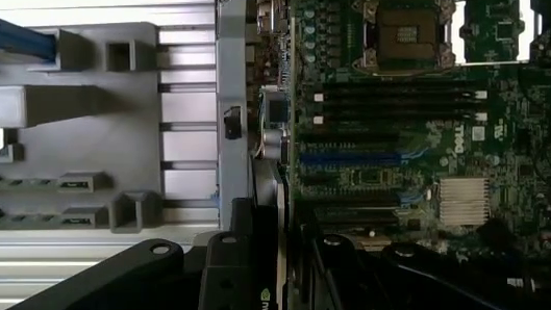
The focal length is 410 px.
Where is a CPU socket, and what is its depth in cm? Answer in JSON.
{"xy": [405, 25], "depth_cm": 38.0}
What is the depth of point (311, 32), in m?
0.38
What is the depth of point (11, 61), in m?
0.39
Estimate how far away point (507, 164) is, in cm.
38.3
